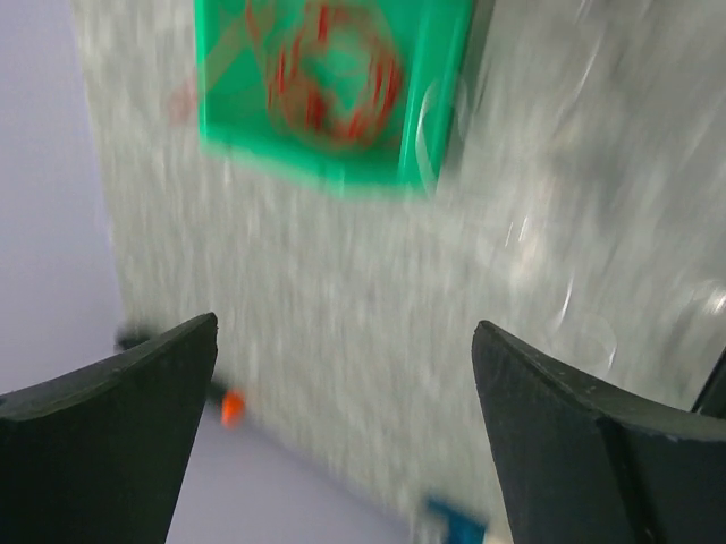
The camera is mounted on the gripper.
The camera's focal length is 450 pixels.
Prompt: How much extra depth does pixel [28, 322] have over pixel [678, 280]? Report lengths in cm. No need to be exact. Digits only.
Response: 35

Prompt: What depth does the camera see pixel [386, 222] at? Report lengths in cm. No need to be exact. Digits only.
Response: 36

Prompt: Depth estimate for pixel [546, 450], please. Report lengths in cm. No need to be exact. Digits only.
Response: 9

